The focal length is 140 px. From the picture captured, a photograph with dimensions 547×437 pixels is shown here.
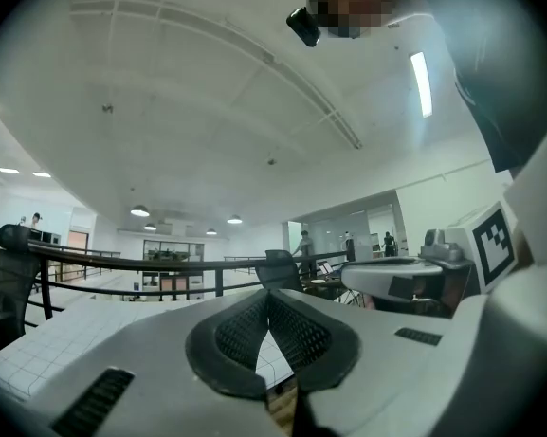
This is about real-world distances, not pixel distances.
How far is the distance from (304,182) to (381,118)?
2608 mm

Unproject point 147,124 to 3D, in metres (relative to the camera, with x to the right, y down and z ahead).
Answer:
(-2.538, -1.923, 1.978)

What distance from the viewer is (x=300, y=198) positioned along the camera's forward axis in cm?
436.0

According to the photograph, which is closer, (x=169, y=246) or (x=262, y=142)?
(x=262, y=142)

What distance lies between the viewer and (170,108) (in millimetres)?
1866

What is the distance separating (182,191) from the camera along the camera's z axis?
14.933 ft

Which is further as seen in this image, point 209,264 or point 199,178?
point 199,178

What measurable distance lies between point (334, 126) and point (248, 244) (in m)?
5.152

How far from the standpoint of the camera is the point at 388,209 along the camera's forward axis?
4101mm

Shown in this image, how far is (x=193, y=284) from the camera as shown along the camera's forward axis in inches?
278.78

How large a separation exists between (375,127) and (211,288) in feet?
13.239

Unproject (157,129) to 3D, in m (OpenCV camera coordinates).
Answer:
(-2.405, -1.885, 2.181)

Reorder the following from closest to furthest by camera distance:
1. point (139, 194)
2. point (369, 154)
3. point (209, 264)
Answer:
point (209, 264) < point (369, 154) < point (139, 194)

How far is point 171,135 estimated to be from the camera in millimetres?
2429

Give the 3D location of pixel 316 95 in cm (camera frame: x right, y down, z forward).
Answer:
(71.9, -202.2, 187.4)

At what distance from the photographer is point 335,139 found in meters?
3.074

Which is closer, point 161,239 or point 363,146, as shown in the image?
point 363,146

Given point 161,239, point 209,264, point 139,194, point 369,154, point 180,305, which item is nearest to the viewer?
point 180,305

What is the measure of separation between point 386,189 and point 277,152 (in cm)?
273.0

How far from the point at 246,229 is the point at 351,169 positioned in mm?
4629

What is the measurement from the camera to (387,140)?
2567 millimetres

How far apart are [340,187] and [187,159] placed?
4089 millimetres

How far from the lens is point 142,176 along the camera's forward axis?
3321 mm
